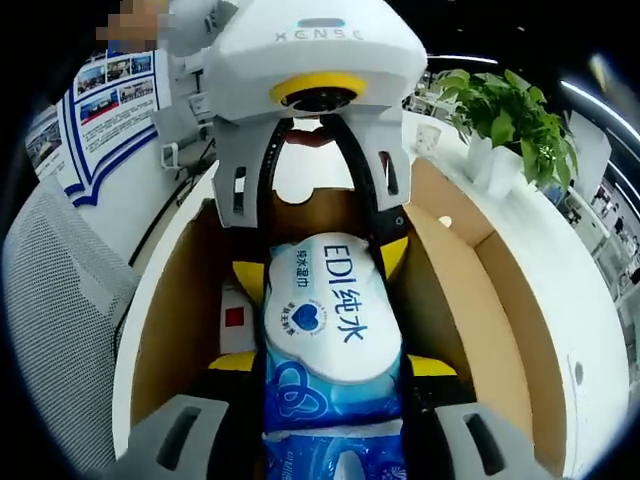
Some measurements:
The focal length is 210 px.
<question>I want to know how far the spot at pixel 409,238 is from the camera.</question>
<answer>Roughly 13.0 cm from the viewpoint.</answer>
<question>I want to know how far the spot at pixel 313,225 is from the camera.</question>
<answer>Roughly 17.1 cm from the viewpoint.</answer>
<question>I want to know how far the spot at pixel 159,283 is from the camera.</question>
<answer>Roughly 9.1 cm from the viewpoint.</answer>
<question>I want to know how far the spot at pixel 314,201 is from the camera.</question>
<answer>Roughly 15.6 cm from the viewpoint.</answer>
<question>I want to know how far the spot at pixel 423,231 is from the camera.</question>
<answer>Roughly 13.2 cm from the viewpoint.</answer>
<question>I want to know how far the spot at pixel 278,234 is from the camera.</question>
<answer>Roughly 17.2 cm from the viewpoint.</answer>
